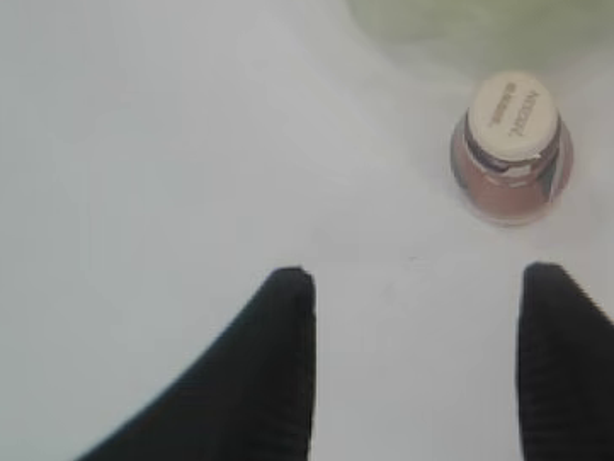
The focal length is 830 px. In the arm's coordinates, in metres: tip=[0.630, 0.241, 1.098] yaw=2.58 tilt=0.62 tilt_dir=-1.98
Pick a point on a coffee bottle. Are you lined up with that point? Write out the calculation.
Coffee bottle: pixel (514, 150)
Spot straight below the gripper: (475, 316)
Error right in the picture ≈ 0.018 m
Error up in the picture ≈ 0.059 m
Picture right, in the arm's axes = (cos(yaw), sin(yaw)) = (cos(2.58), sin(2.58)) = (-0.846, 0.533)
Picture up, in the arm's axes = (-sin(yaw), cos(yaw)) = (-0.533, -0.846)
Move = error right × picture right + error up × picture up = 0.018 × (-0.846, 0.533) + 0.059 × (-0.533, -0.846) = (-0.047, -0.040) m
Goal = tip + move = (0.630, 0.241) + (-0.047, -0.040) = (0.583, 0.201) m
Distance to move = √((-0.047)² + (-0.040)²) = 0.062 m
Lined up (within 0.02 m)? 0.062 ≥ 0.02, so no
